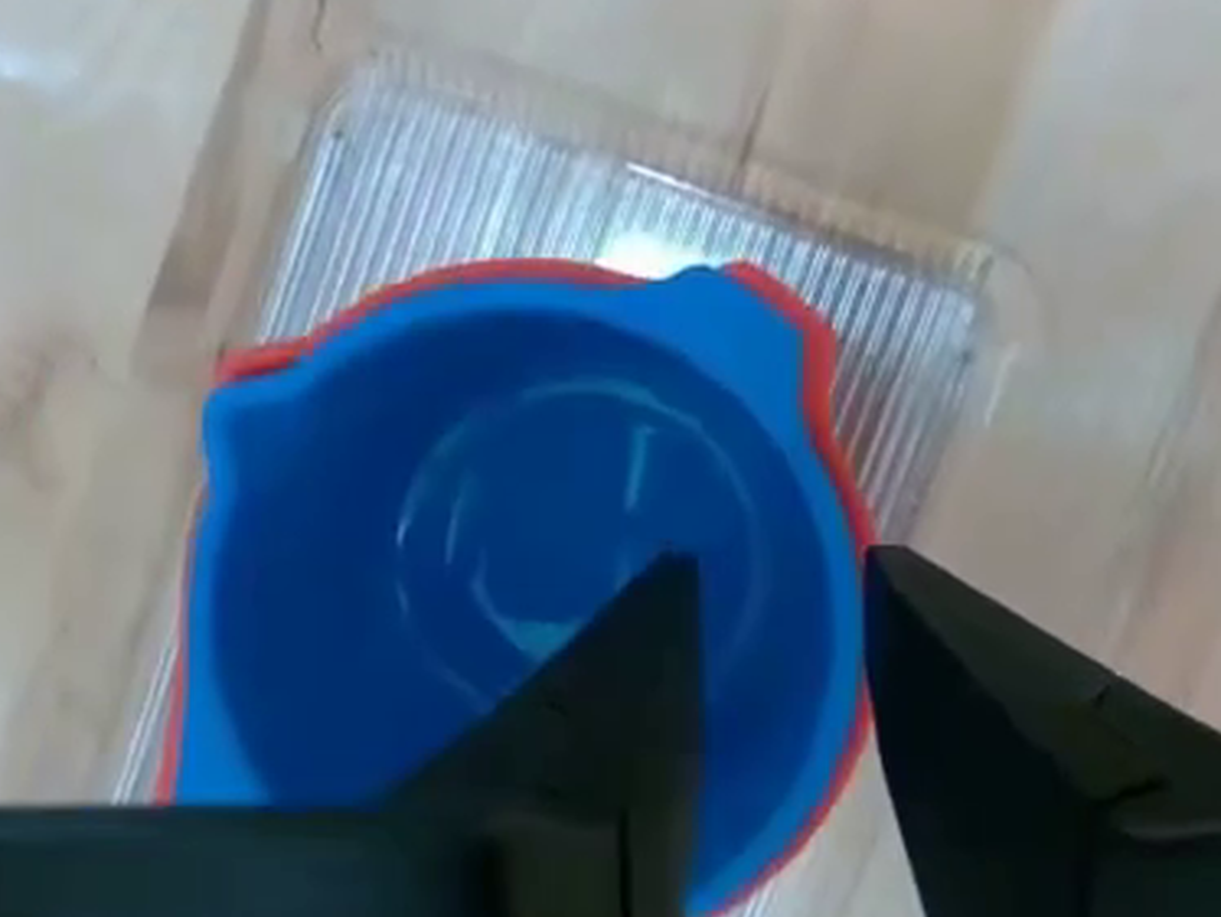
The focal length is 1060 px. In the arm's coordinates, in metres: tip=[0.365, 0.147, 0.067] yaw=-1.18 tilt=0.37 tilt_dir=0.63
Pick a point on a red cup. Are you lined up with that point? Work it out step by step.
Red cup: at (817, 389)
Spot straight below the gripper: (782, 525)
Gap right in the picture: about 0.005 m
Gap up in the picture: about 0.022 m
Picture right, in the arm's axes = (cos(yaw), sin(yaw)) = (cos(-1.18), sin(-1.18)) = (0.381, -0.925)
Picture up, in the arm's axes = (-sin(yaw), cos(yaw)) = (0.925, 0.381)
Move = gap right * picture right + gap up * picture up = 0.005 * (0.381, -0.925) + 0.022 * (0.925, 0.381) = (0.022, 0.004) m
Goal = tip + move = (0.365, 0.147) + (0.022, 0.004) = (0.387, 0.151) m
Length of the move = sqrt(0.022^2 + 0.004^2) = 0.022 m
Lined up (within 0.02 m)? 0.022 >= 0.02, so no
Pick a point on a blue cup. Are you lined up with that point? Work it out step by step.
Blue cup: at (514, 582)
Spot straight below the gripper: (782, 525)
Gap right in the picture: about -0.041 m
Gap up in the picture: about -0.007 m
Picture right, in the arm's axes = (cos(yaw), sin(yaw)) = (cos(-1.18), sin(-1.18)) = (0.381, -0.925)
Picture up, in the arm's axes = (-sin(yaw), cos(yaw)) = (0.925, 0.381)
Move = gap right * picture right + gap up * picture up = -0.041 * (0.381, -0.925) + (-0.007) * (0.925, 0.381) = (-0.022, 0.035) m
Goal = tip + move = (0.365, 0.147) + (-0.022, 0.035) = (0.343, 0.182) m
Length of the move = sqrt((-0.022)^2 + 0.035^2) = 0.041 m
Lined up (within 0.02 m)? 0.041 >= 0.02, so no
